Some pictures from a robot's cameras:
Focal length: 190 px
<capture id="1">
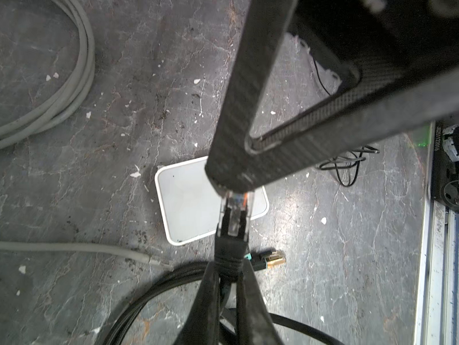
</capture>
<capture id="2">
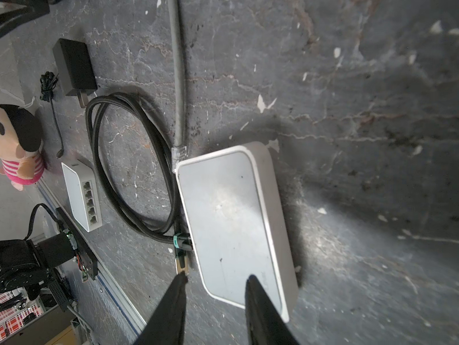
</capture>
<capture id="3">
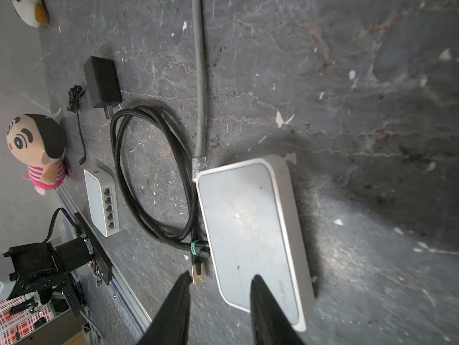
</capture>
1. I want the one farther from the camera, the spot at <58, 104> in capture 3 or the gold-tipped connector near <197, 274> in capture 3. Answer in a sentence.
In terms of distance to the camera, between the spot at <58, 104> in capture 3 and the gold-tipped connector near <197, 274> in capture 3 the larger belongs to the spot at <58, 104> in capture 3.
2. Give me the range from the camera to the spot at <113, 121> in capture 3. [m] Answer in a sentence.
The distance between the lens and the spot at <113, 121> in capture 3 is 0.236 m.
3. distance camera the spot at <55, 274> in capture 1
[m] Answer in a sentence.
The estimated depth of the spot at <55, 274> in capture 1 from the camera is 0.168 m.
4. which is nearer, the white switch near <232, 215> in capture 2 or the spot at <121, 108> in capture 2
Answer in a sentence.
For the white switch near <232, 215> in capture 2 versus the spot at <121, 108> in capture 2, closer to the camera is the white switch near <232, 215> in capture 2.
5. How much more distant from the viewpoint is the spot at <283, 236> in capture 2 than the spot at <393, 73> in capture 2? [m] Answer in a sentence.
The additional distance from the camera to the spot at <283, 236> in capture 2, beyond the spot at <393, 73> in capture 2, is 0.036 m.
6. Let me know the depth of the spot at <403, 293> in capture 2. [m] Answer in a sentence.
The distance between the lens and the spot at <403, 293> in capture 2 is 0.105 m.
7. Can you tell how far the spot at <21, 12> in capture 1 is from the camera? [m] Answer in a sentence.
The spot at <21, 12> in capture 1 has a depth from the camera of 0.198 m.
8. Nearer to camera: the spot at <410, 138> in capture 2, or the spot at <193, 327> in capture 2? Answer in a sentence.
Comparing the spot at <410, 138> in capture 2 and the spot at <193, 327> in capture 2, the smaller distance from the camera belongs to the spot at <410, 138> in capture 2.
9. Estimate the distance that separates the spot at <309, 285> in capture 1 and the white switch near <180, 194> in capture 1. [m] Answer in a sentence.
The segment joining the spot at <309, 285> in capture 1 and the white switch near <180, 194> in capture 1 has a length of 0.173 m.
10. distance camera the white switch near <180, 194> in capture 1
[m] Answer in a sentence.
The distance between the lens and the white switch near <180, 194> in capture 1 is 0.184 m.
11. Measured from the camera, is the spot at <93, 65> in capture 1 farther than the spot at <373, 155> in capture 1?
no
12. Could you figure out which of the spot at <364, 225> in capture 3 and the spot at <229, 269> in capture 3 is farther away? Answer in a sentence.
Of the spot at <364, 225> in capture 3 and the spot at <229, 269> in capture 3, the one sitting further away is the spot at <229, 269> in capture 3.
